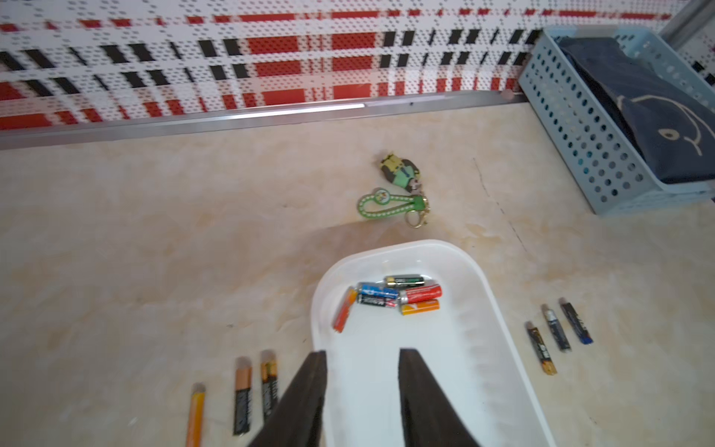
In the photo, the green keychain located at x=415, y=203 is found to the right of the gripper.
To be level with the green keychain, the gripper must still advance 9.7 in.
